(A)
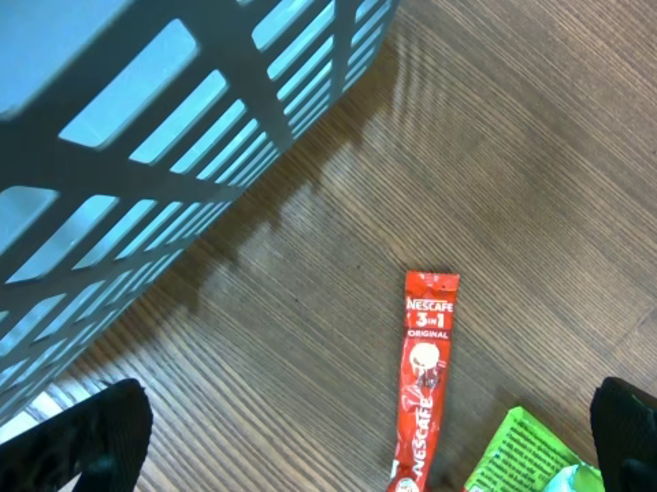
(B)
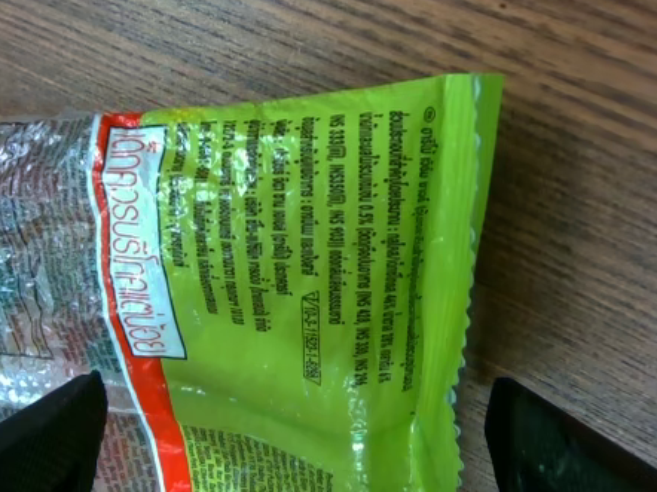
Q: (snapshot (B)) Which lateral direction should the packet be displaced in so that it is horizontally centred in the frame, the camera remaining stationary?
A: Right.
